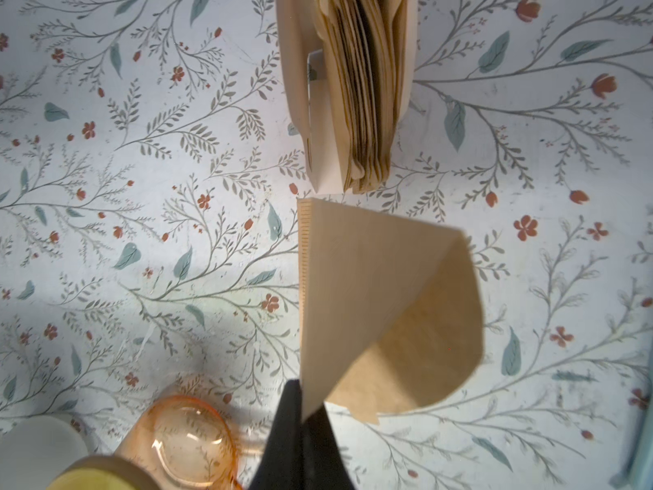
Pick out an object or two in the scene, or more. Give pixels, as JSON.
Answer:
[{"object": "brown paper coffee filter", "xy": [383, 305]}, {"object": "orange glass carafe", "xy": [187, 437]}]

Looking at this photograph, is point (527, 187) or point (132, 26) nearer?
point (527, 187)

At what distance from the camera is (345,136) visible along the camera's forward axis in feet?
0.555

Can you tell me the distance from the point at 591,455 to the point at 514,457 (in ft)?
0.168

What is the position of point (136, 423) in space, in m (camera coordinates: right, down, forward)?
(-0.185, 0.163, 0.255)

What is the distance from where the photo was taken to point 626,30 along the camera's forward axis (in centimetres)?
21.0

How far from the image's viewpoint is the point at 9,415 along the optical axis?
0.278 meters

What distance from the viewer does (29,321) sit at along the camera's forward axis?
271mm

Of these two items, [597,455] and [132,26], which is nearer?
[597,455]

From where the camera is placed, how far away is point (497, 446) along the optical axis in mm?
230

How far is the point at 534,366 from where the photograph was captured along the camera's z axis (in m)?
0.225

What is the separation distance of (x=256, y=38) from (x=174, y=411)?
0.332m

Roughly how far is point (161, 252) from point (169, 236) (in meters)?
0.017

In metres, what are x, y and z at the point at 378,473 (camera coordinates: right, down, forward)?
(0.042, 0.180, 0.240)

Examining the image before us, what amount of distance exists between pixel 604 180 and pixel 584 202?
1.9cm

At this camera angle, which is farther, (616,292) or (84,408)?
(84,408)

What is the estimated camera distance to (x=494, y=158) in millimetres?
221

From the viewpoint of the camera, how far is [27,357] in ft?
0.895
